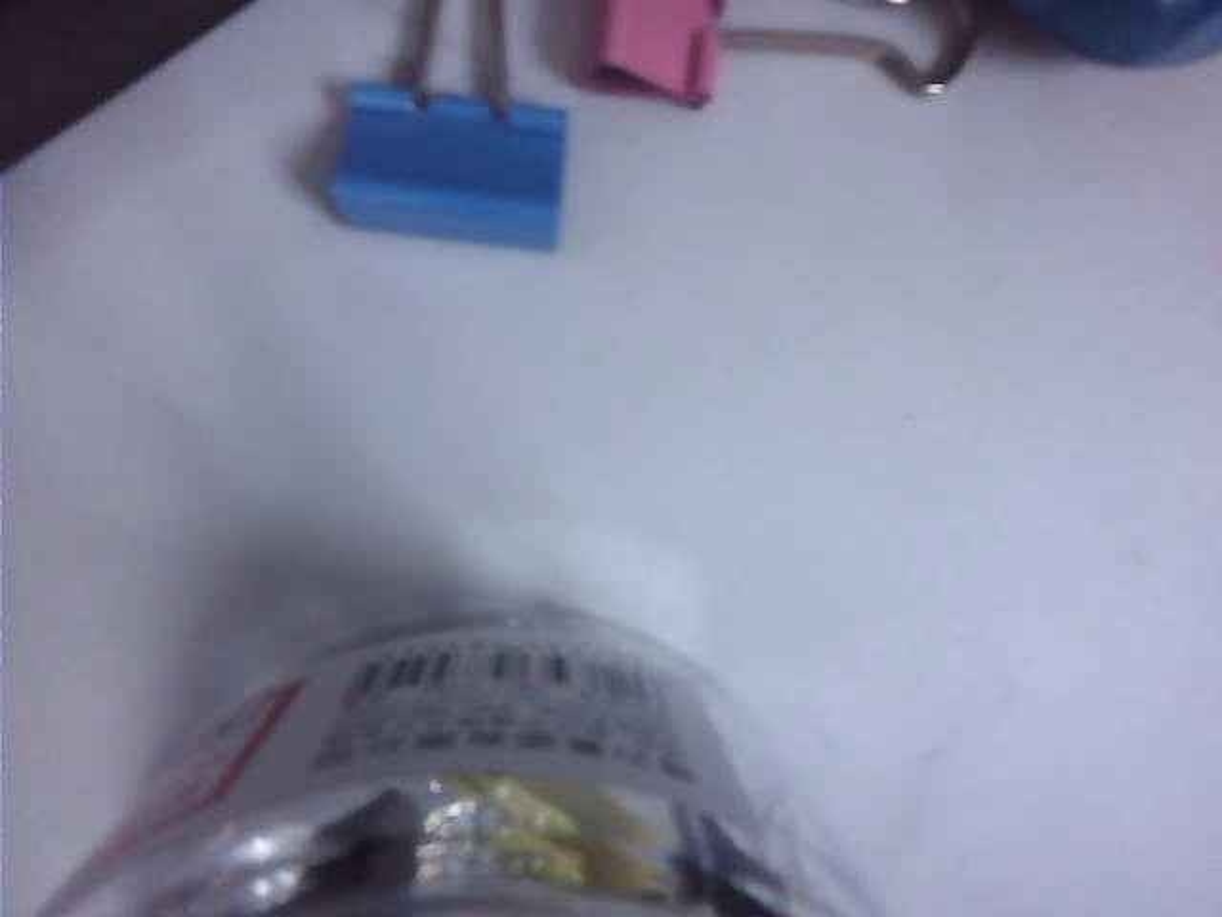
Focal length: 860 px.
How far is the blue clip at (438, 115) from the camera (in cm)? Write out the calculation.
Real span: about 2.4 cm
Edges: (351, 106), (565, 130)
Span in pixels = sqrt((565 - 351)^2 + (130 - 106)^2) = 215 px
Depth = focal length * real span / span in pixels = 860 * 2.4 / 215 = 9.6 cm
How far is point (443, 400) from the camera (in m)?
0.109
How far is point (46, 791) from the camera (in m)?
0.109
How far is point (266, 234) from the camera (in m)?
0.105
